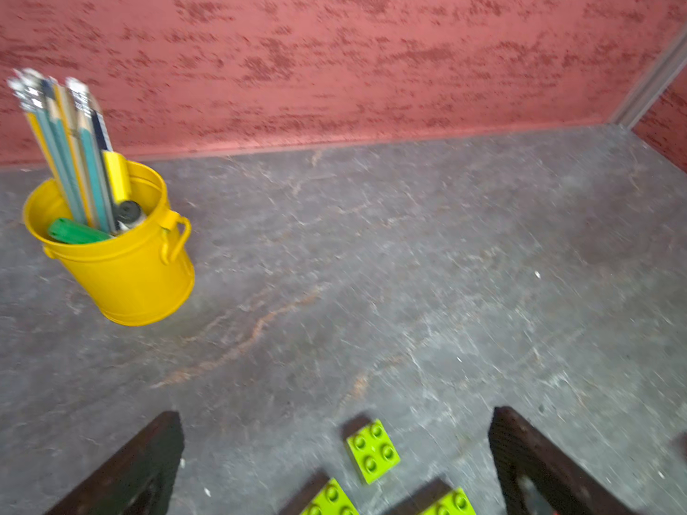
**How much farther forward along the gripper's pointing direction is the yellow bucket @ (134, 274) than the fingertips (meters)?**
0.159 meters.

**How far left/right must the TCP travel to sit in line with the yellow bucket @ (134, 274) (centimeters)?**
16.6 centimeters left.

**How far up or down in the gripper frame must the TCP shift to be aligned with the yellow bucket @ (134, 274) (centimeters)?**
4.9 centimeters down.

